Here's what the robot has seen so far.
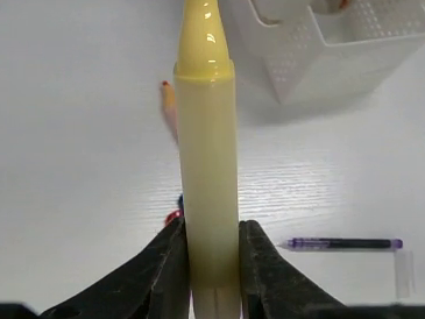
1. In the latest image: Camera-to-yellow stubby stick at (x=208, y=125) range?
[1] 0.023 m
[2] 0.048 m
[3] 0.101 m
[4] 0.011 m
[3]
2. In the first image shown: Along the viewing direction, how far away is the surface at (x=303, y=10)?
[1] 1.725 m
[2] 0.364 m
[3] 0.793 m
[2]
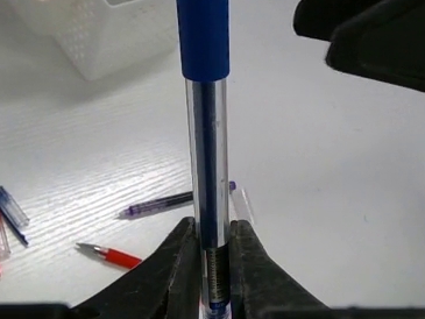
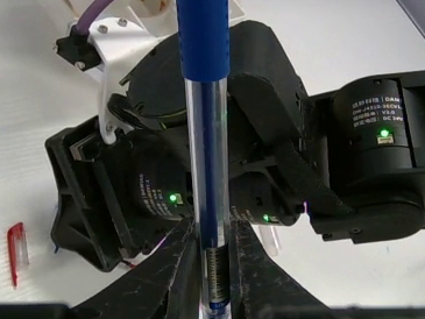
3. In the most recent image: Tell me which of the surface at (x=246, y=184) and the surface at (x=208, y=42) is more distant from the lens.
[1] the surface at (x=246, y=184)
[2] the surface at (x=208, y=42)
[1]
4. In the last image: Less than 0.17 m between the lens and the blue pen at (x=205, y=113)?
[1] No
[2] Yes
[2]
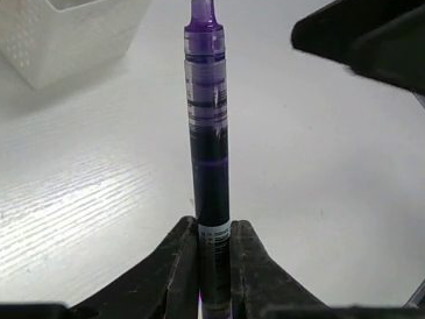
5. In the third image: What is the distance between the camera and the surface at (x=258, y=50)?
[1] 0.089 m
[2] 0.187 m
[2]
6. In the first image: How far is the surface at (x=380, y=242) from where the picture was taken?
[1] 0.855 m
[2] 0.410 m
[2]
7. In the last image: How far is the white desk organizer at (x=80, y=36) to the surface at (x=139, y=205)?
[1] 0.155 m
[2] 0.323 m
[1]
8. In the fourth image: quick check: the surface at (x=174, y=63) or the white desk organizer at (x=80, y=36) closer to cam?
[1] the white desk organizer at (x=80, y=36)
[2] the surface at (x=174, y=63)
[1]
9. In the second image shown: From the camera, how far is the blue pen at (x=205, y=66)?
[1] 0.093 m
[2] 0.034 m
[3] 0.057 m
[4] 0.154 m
[1]
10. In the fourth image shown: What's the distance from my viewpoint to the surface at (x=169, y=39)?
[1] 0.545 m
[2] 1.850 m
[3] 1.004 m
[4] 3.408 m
[1]
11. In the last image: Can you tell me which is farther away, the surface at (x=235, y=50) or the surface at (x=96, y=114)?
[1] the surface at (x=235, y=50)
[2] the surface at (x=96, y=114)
[1]
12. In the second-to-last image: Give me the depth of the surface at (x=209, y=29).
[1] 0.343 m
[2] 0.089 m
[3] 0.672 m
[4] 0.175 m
[2]
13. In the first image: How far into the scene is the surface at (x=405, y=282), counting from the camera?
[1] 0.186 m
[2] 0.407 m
[2]
